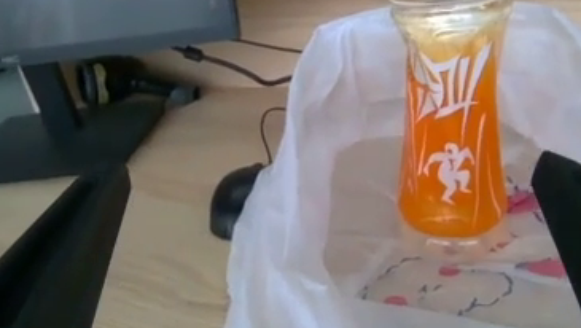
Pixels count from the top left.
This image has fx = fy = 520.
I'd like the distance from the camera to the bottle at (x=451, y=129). Approximately 11.3 inches
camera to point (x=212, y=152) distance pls Approximately 20.8 inches
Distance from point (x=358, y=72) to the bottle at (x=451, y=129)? Approximately 4.3 inches
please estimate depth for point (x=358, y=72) Approximately 14.9 inches
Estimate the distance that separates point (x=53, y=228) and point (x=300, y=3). Approximately 21.3 inches
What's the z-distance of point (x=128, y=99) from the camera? Approximately 27.8 inches
